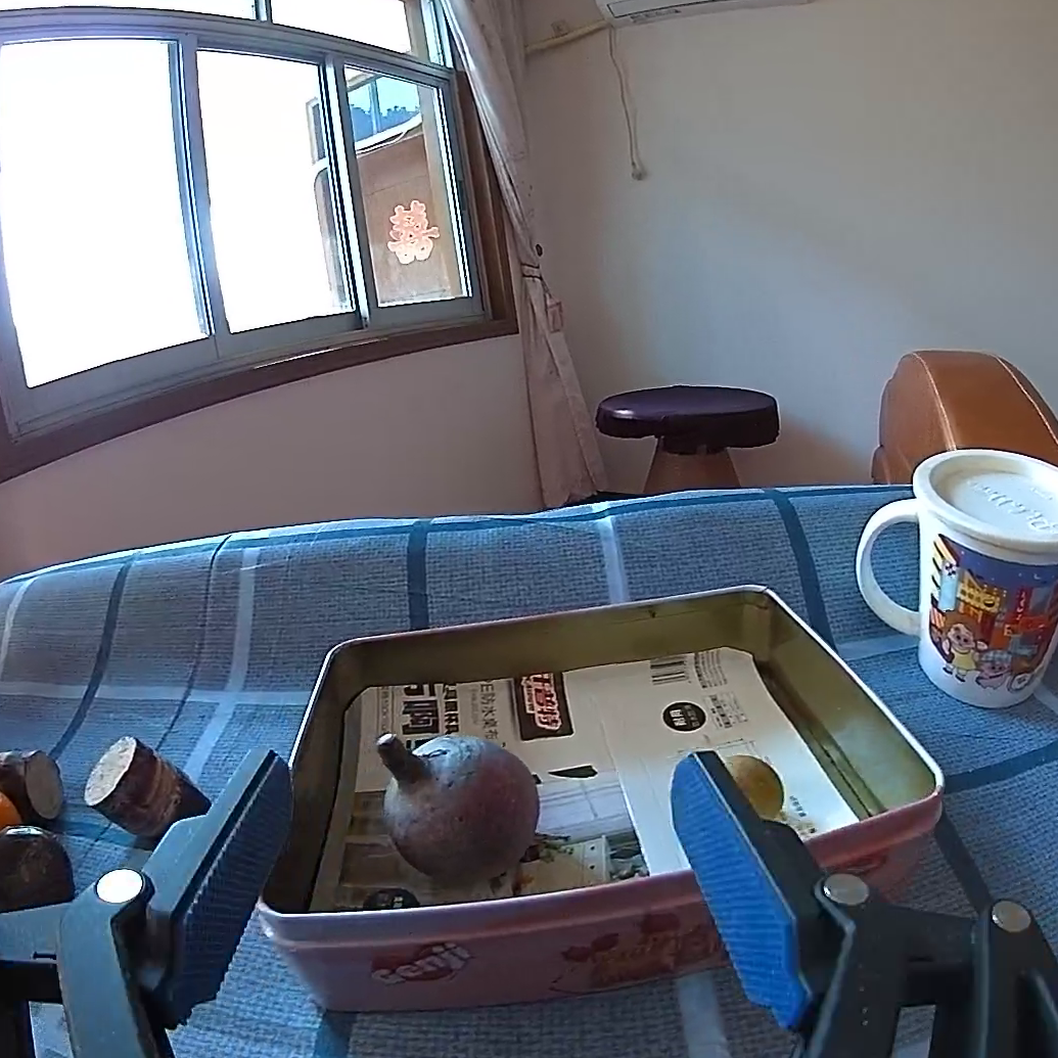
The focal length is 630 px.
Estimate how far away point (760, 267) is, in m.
1.913
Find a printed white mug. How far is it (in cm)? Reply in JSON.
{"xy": [1008, 527], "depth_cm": 19.2}
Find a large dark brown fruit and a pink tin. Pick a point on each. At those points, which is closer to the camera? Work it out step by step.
Large dark brown fruit: at (462, 805), depth ≈ 18.1 cm
Pink tin: at (599, 937), depth ≈ 14.2 cm
Comparison: 14.2 < 18.1
Answer: pink tin
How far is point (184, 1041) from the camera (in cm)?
14.3
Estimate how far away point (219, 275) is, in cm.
128.3
